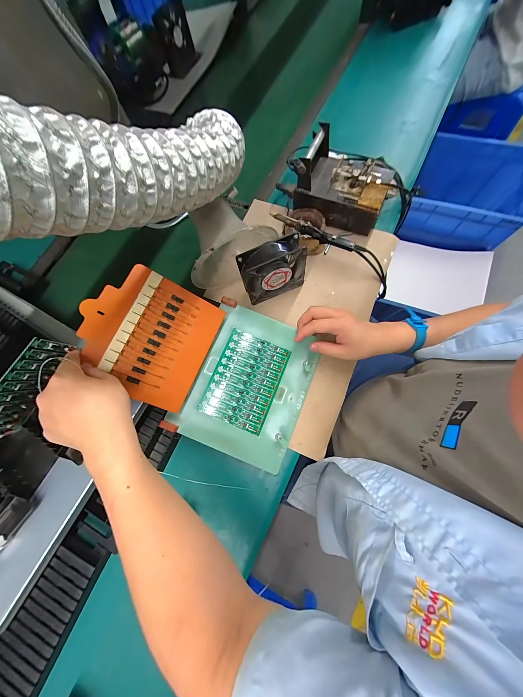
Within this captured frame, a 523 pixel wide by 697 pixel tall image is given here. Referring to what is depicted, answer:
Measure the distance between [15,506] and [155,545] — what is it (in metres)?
0.314

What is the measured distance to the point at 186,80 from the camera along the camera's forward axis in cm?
84.4

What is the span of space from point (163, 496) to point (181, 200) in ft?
1.086

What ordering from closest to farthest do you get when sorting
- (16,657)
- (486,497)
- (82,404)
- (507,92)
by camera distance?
(486,497) → (82,404) → (16,657) → (507,92)

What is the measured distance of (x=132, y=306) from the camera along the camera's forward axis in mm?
374

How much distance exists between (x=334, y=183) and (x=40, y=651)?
92.5cm

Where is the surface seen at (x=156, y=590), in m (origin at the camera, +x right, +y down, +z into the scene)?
(-0.097, 0.224, 0.218)

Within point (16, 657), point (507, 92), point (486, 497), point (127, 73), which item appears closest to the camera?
point (486, 497)

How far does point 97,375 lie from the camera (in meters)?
0.309

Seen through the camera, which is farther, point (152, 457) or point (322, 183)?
point (322, 183)

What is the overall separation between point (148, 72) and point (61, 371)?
110.0 centimetres

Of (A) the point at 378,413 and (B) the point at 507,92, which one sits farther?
(B) the point at 507,92

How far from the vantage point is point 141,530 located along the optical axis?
23.6 cm

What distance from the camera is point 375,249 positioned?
499 millimetres

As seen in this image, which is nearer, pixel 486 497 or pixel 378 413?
pixel 486 497

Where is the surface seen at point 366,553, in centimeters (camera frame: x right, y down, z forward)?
(9.9, 19.4, 22.2)

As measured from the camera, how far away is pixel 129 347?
372 millimetres

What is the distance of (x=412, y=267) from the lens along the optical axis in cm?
107.5

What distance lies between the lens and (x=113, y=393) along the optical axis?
296 millimetres

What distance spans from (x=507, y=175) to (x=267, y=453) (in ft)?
4.943

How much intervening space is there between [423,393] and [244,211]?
1.848 ft

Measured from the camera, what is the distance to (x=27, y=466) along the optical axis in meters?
0.416

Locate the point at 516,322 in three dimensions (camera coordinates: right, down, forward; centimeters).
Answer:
(25.7, -2.7, 23.7)
